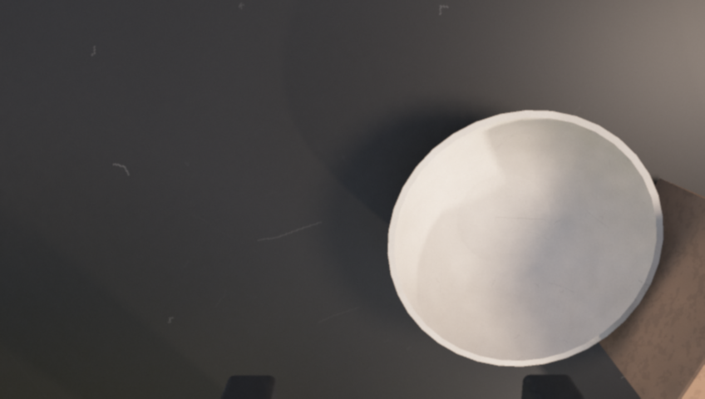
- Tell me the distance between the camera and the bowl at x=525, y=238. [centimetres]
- approx. 30.4 cm
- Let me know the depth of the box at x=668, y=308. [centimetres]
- approx. 24.9 cm
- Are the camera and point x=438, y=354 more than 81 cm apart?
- no
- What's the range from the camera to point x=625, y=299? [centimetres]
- approx. 27.0 cm
